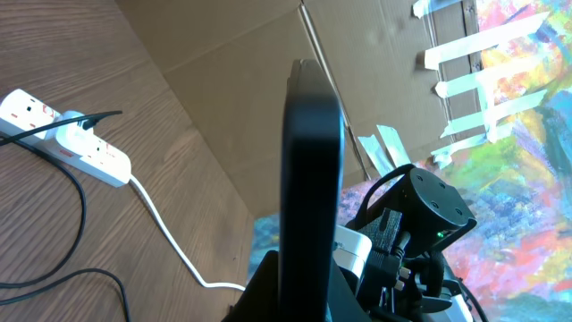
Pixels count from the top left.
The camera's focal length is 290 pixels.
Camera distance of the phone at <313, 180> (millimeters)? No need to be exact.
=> 49 millimetres
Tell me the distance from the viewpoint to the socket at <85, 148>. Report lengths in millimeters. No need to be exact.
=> 424 millimetres
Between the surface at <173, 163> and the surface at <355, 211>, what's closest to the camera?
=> the surface at <173, 163>
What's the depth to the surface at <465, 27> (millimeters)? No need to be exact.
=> 790 millimetres
